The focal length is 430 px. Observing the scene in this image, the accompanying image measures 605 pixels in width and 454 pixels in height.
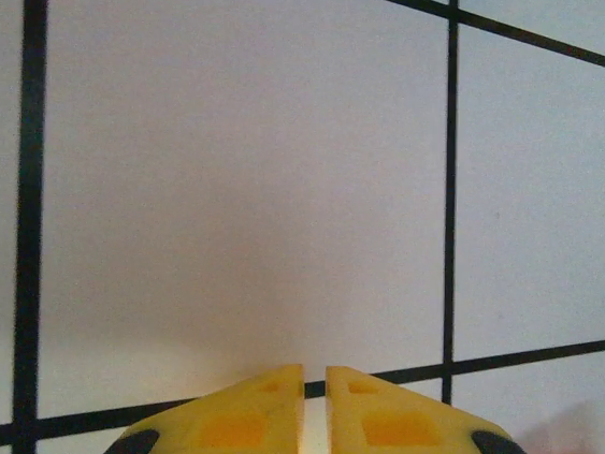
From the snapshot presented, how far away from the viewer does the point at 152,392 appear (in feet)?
0.28

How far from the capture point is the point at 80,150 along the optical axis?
0.267 ft

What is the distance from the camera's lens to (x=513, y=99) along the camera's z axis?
129 mm

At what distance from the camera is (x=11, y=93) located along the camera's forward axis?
7.7 cm

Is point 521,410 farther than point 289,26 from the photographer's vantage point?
Yes

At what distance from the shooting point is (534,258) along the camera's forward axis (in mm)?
132

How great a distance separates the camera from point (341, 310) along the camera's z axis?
4.10 inches

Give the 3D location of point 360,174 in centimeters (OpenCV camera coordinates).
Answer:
(1.5, -1.3, 10.6)

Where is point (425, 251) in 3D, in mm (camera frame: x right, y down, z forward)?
(33, 7, 115)

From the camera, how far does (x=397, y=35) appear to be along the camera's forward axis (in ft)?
0.36

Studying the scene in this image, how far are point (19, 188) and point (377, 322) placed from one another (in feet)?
0.27

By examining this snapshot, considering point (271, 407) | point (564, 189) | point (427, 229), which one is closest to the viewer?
point (271, 407)

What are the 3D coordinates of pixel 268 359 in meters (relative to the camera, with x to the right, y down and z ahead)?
(-0.008, 0.030, 0.096)

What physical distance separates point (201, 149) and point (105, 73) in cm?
2.3

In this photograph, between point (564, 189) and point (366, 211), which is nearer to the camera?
point (366, 211)

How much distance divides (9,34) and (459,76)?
0.11 meters

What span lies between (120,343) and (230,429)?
0.094 ft

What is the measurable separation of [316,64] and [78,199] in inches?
2.38

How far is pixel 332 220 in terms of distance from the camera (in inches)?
4.06

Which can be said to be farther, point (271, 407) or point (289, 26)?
point (289, 26)

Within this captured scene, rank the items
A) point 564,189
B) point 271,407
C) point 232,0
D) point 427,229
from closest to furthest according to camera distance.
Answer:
point 271,407 < point 232,0 < point 427,229 < point 564,189

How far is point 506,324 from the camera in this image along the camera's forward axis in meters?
0.13

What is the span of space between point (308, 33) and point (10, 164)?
69 millimetres
